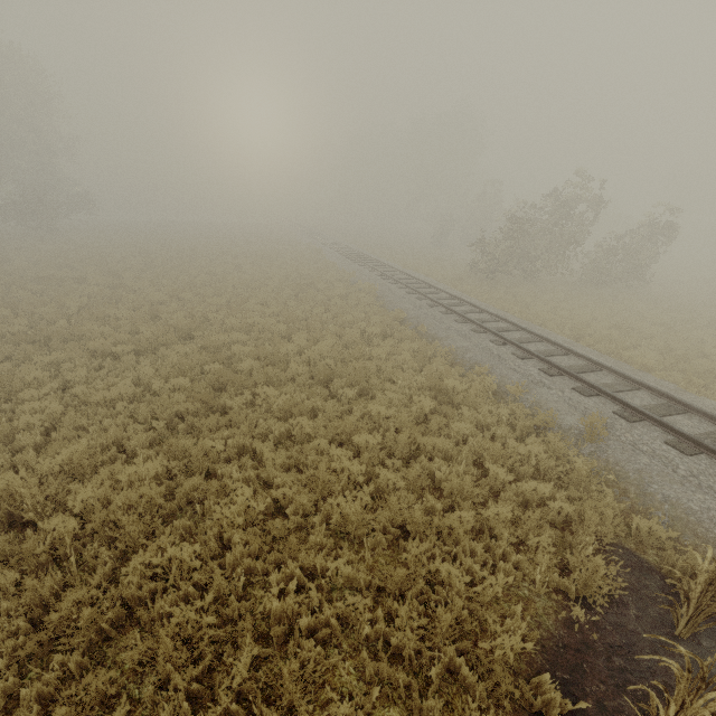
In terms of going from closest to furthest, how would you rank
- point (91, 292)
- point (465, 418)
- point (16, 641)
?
1. point (16, 641)
2. point (465, 418)
3. point (91, 292)

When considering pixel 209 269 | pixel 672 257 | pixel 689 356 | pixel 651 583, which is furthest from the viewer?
pixel 672 257

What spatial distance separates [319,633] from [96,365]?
33.3 feet

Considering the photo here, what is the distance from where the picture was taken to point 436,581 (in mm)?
5238

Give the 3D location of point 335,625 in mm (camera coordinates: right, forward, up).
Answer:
(-287, 4484, -3356)

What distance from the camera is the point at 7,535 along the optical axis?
5398mm

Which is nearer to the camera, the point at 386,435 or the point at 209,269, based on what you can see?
the point at 386,435

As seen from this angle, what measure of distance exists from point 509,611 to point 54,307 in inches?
709

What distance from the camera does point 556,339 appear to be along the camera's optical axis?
14.0 meters

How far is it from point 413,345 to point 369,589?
9.11m

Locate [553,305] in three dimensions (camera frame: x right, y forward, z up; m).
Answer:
(10.42, 19.11, 2.78)

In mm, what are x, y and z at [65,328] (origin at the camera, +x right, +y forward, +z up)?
(-10611, 12984, 1075)

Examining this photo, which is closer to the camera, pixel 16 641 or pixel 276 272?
pixel 16 641

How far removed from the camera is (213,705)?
11.9 ft

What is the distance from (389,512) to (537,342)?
9.82 meters

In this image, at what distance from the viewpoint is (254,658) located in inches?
171

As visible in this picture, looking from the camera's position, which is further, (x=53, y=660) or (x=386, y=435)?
(x=386, y=435)

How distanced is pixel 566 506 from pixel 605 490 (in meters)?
1.31

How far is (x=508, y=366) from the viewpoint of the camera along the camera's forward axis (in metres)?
11.4

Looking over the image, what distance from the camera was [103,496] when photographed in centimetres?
602

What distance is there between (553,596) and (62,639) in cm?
632

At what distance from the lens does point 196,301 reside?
16.8 m
